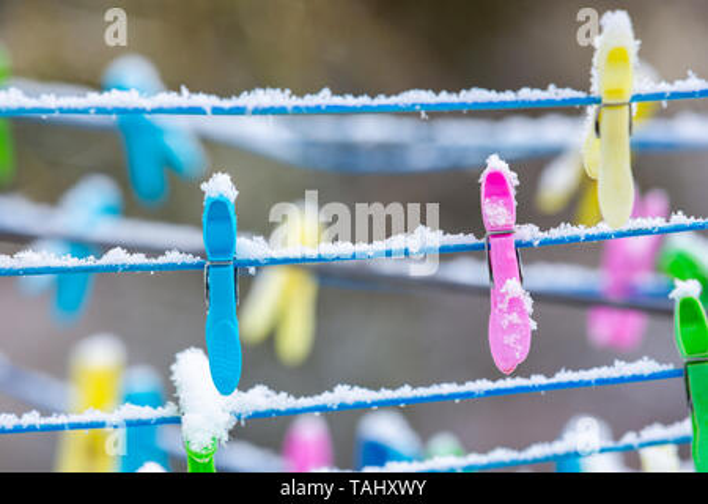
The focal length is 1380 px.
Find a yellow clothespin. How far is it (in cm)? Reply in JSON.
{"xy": [612, 118], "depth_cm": 51.0}
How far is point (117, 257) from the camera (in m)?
0.502
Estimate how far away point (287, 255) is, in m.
0.501
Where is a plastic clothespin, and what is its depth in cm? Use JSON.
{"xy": [221, 282], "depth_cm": 49.6}
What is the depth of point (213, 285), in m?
0.497
